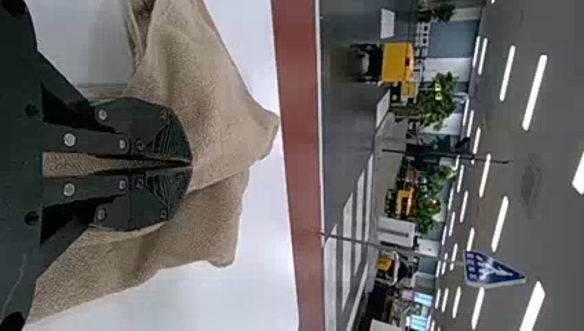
Query: Find which of the surface at column 541, row 95 and the surface at column 322, row 163 lies farther from the camera.
Result: the surface at column 541, row 95
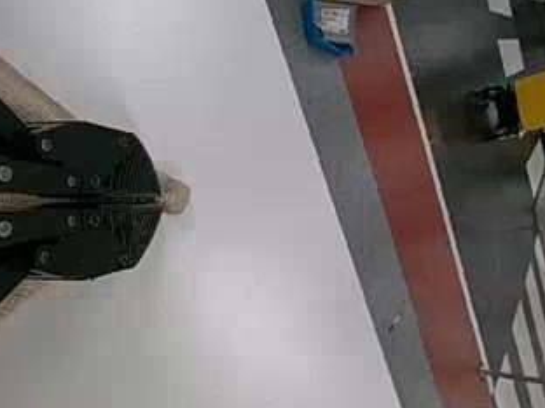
Query: Find which of the surface at column 472, row 227 and the surface at column 482, row 40 lies farther from the camera.
Result: the surface at column 482, row 40
